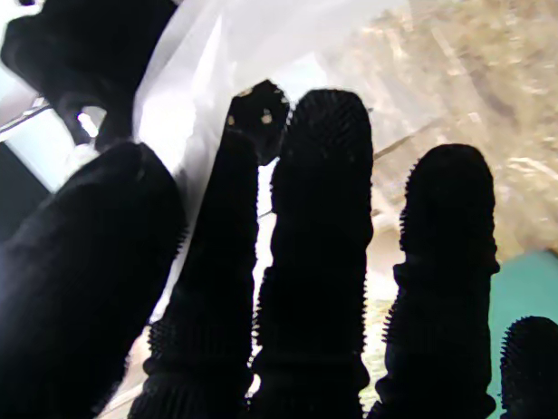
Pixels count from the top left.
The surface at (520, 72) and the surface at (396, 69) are 21.7 centimeters apart.
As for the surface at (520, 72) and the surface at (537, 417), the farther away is the surface at (520, 72).
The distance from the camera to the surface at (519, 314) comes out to 38.9 centimeters.
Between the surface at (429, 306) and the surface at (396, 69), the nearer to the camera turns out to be the surface at (429, 306).
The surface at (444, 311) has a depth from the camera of 11.4 centimeters.
